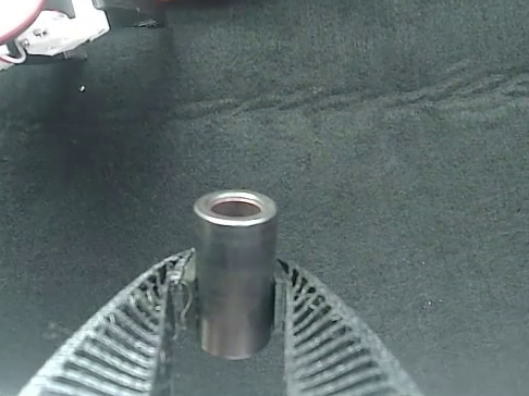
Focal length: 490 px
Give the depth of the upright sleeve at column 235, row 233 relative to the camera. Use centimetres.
around 10.6 cm
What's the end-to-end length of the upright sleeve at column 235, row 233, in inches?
around 1.6 in
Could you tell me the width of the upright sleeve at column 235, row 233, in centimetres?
around 1.8 cm
